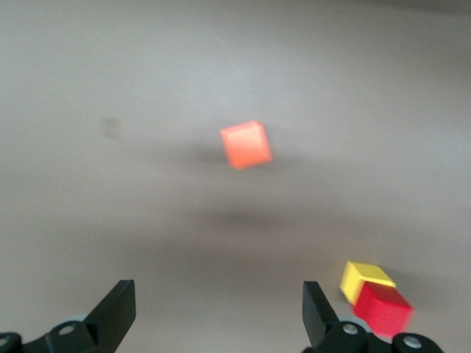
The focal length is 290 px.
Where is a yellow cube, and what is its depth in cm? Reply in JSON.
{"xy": [365, 277], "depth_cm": 40.4}
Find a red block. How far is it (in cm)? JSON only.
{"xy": [383, 309], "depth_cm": 35.4}
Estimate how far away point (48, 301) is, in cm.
46.2
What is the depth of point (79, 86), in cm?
39.5
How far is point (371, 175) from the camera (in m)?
0.422
